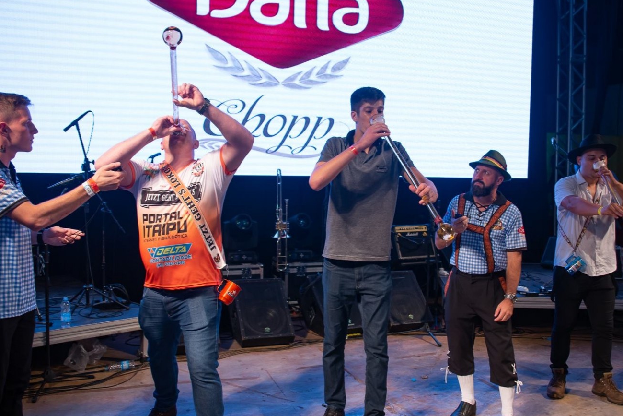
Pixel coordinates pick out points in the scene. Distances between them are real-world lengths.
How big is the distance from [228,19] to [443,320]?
3.77 metres

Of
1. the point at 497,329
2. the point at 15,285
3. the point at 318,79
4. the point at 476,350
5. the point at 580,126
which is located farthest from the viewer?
the point at 580,126

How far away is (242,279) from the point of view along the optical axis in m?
5.94

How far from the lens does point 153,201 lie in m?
3.02

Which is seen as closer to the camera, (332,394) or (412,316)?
(332,394)

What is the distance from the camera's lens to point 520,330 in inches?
239

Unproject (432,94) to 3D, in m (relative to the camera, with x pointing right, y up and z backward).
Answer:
(1.36, 1.27, -6.78)

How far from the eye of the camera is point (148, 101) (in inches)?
233

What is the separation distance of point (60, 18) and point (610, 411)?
5452 mm

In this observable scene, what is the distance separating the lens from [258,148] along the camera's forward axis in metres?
6.31

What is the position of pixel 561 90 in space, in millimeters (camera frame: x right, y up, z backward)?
(3355, 1576, -7962)

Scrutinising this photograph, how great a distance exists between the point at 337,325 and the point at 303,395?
3.52 ft

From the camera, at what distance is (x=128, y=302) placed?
18.1 feet

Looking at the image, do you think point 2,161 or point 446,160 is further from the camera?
point 446,160

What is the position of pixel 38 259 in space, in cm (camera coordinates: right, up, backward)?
(-219, -42, -515)

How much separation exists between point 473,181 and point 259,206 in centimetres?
367

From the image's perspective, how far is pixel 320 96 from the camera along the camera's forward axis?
643 cm

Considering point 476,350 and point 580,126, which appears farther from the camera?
point 580,126

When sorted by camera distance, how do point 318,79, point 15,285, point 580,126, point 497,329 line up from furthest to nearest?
point 580,126
point 318,79
point 497,329
point 15,285

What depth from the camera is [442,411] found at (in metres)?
3.90

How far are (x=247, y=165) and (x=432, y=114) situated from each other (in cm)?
216

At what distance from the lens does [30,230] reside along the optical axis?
2917mm

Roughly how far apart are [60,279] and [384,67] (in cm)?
391
